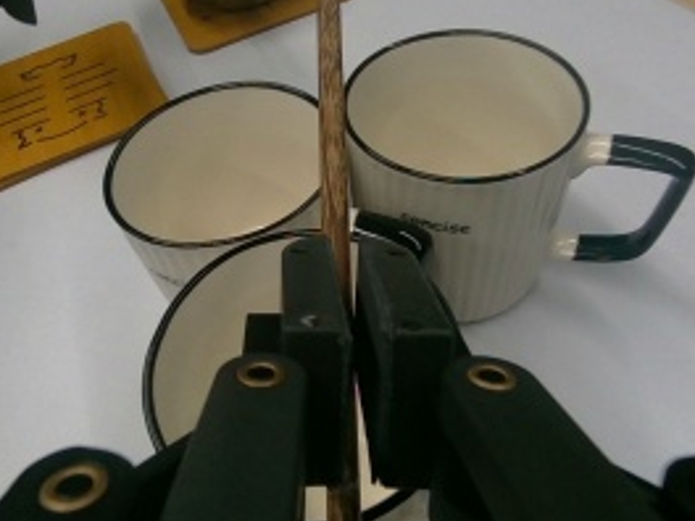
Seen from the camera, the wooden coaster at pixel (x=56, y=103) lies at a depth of 38 cm.
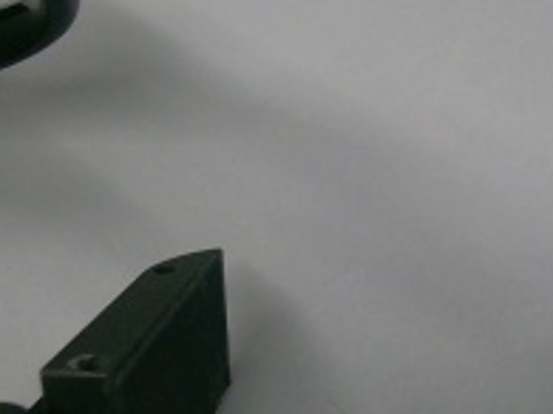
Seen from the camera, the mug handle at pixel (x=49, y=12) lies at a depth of 11 cm.
